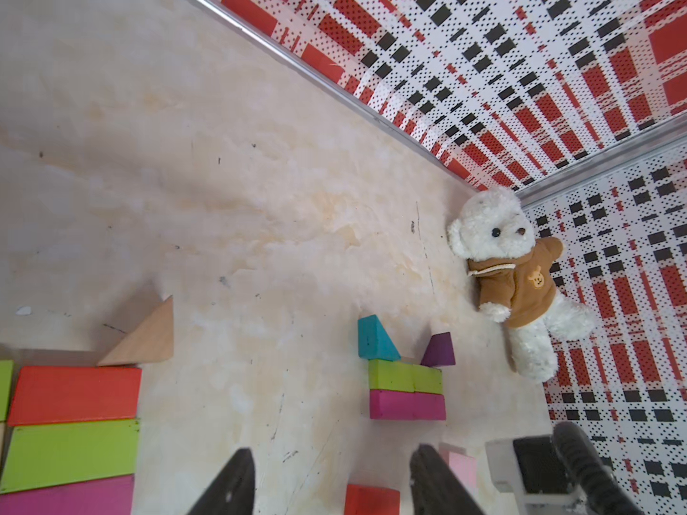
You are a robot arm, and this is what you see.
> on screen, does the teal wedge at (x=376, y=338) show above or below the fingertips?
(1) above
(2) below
(1)
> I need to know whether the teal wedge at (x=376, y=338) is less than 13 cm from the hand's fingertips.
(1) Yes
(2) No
(2)
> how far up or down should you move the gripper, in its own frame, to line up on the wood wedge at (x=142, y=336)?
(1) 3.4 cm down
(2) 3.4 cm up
(1)
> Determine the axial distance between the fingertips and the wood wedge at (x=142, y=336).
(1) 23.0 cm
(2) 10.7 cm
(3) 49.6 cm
(2)
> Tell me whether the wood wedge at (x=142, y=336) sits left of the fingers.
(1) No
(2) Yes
(2)
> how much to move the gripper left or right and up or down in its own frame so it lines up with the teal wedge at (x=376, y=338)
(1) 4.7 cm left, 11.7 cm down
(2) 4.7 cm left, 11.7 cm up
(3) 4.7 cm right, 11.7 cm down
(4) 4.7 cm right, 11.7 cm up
(3)
